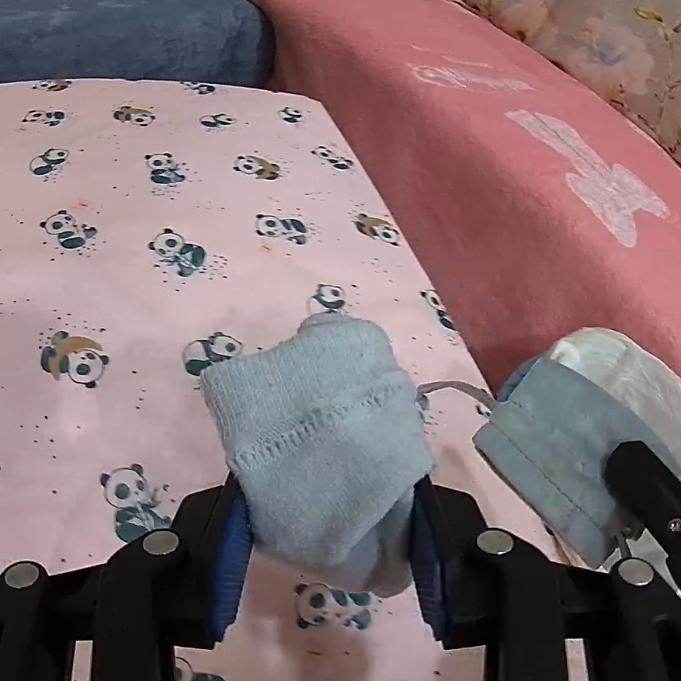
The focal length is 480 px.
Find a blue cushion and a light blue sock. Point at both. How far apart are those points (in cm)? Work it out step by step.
Blue cushion: pixel (111, 17), depth ≈ 49.9 cm
Light blue sock: pixel (317, 417), depth ≈ 9.5 cm
Offset across the image ≈ 52.4 cm
Depth offset = 49.9 - 9.5 = 40.4 cm
Total distance = √(offset across the image² + depth offset²) = √(52.4² + 40.4²) = 66.2 cm
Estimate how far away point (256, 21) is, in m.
0.63
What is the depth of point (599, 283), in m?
0.40
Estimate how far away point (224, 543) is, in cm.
7.8
